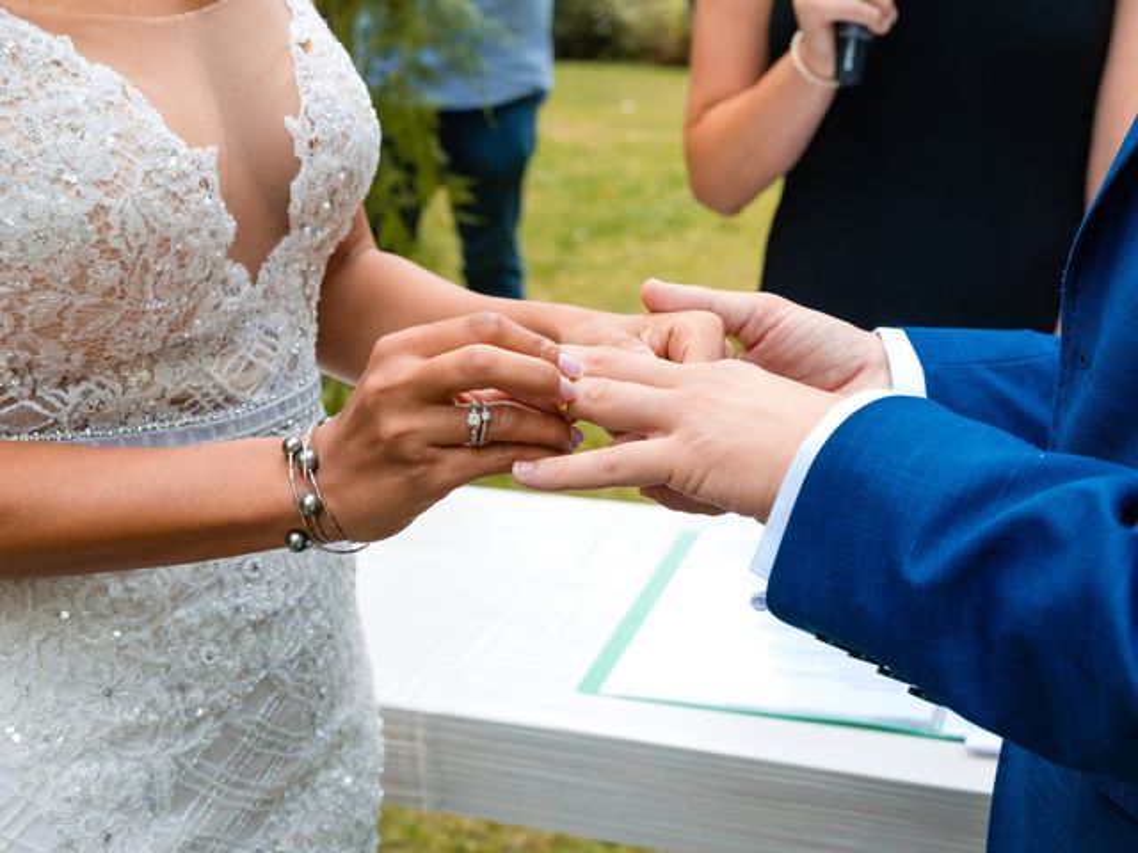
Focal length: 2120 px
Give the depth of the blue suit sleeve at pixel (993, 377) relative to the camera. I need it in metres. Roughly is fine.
1.3 metres.
